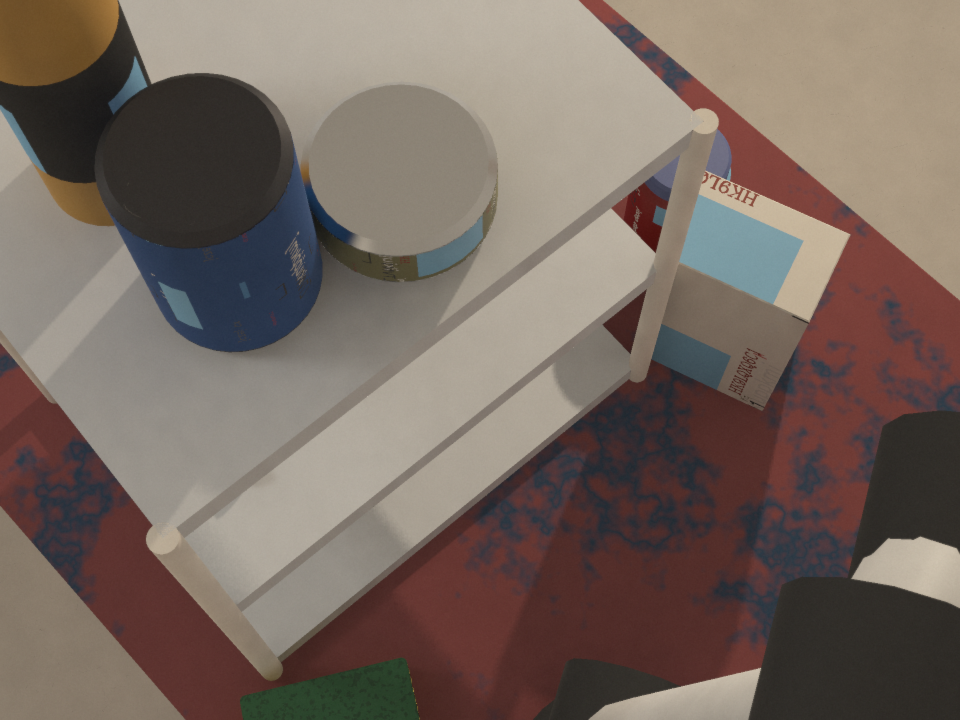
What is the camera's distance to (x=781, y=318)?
823 mm

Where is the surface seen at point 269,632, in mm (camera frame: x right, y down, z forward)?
(-129, 167, 882)

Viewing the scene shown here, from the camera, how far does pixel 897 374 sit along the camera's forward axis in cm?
96.0

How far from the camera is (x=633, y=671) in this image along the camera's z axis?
743 millimetres

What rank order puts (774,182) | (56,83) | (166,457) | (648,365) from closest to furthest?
(56,83), (166,457), (648,365), (774,182)

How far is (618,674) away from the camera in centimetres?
74.4

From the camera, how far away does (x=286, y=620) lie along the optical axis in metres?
0.884

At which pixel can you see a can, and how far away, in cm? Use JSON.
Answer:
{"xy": [400, 181], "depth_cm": 61.2}

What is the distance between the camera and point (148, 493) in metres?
0.598

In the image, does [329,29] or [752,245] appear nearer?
[329,29]

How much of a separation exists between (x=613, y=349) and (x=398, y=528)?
0.185 meters

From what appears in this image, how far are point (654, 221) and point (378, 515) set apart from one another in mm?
258

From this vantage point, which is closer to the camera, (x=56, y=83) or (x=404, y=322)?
(x=56, y=83)

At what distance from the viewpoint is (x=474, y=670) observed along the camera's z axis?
0.889 m

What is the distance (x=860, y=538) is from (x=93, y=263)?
347 mm

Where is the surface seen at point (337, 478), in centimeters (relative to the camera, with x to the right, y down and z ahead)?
(-7.5, 6.2, 75.9)

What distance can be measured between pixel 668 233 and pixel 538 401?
0.211 metres

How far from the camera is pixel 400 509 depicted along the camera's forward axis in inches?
35.82
